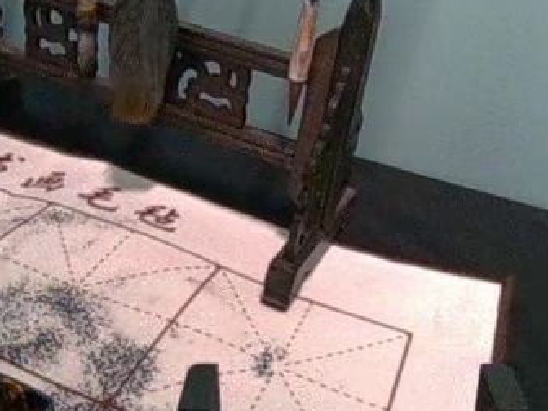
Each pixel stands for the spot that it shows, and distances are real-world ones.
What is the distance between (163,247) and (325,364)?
0.349ft

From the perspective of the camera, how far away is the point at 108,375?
262 millimetres

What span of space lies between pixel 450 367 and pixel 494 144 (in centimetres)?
18.8

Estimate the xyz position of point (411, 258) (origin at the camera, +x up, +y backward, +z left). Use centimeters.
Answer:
(-2.9, -35.6, -7.7)

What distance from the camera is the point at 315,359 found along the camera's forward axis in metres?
0.28

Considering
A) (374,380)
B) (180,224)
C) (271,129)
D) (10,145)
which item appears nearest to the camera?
(374,380)

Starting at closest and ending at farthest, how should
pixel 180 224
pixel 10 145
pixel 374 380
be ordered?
pixel 374 380, pixel 180 224, pixel 10 145

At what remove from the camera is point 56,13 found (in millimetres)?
366

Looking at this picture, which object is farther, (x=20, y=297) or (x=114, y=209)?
(x=114, y=209)

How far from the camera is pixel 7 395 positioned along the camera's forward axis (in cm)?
19.8

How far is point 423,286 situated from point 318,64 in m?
0.13

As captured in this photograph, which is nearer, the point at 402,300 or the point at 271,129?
the point at 402,300

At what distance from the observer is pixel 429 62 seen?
41.2 centimetres

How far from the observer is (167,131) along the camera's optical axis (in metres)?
0.44

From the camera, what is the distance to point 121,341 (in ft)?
0.91

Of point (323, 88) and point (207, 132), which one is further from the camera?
point (207, 132)

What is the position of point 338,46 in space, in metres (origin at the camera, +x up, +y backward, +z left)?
(0.072, -0.288, -0.029)

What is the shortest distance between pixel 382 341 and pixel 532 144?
19.5 cm

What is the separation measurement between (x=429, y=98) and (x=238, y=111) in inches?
6.06

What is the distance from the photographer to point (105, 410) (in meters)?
0.25

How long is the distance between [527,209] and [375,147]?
11.2 centimetres

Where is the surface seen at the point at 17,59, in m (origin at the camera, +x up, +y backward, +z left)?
(0.084, -0.375, 0.147)

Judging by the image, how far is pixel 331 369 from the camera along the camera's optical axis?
0.28 metres
